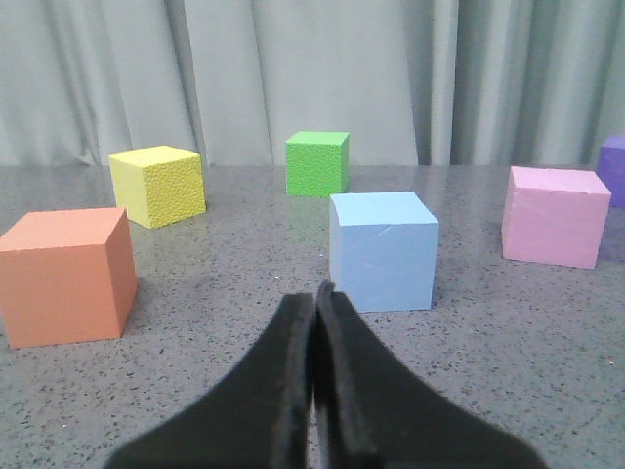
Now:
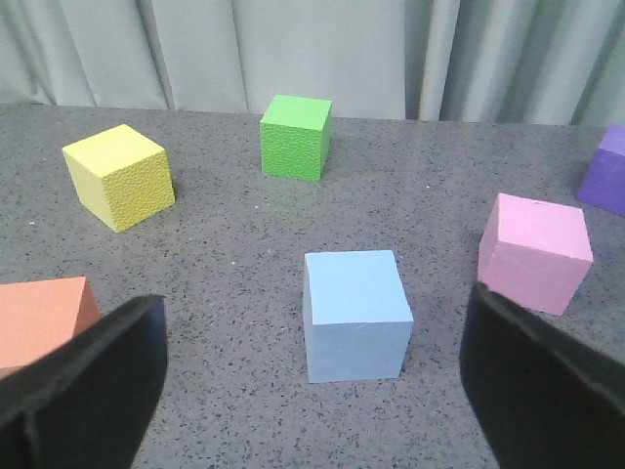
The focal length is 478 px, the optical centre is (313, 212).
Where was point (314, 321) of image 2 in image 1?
[342, 225]
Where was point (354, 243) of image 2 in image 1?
hidden
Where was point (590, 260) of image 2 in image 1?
[608, 194]
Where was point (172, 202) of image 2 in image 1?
[202, 210]
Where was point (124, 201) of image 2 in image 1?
[160, 197]
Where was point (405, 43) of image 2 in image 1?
[411, 96]
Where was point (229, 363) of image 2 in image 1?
[257, 302]
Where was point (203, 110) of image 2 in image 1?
[232, 164]
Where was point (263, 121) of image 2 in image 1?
[287, 141]
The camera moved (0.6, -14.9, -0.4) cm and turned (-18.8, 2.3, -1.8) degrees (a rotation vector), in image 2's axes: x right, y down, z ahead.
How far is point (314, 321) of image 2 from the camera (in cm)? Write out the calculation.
Match in image 1: (342, 225)
Lens distortion: small
Corrected for the turn = (342, 225) rotated by (18.8, -2.3, 1.8) degrees = (326, 64)
Parallax in y = 64 - 321 = -257 px
Pixels from centre = 64 - 212 = -148 px
Depth = (focal length × move down - pixels from centre × move ahead) / parallax = (478 × (-14.9) - (-148) × (-0.4)) / (-257) = (-7122.2 - 59.2) / (-257) = -7181.4 / (-257) = 27.9 cm
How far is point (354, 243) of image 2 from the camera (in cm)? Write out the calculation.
Match in image 1: hidden, so can't triangulate
Estimated depth ≈ 41.9 cm
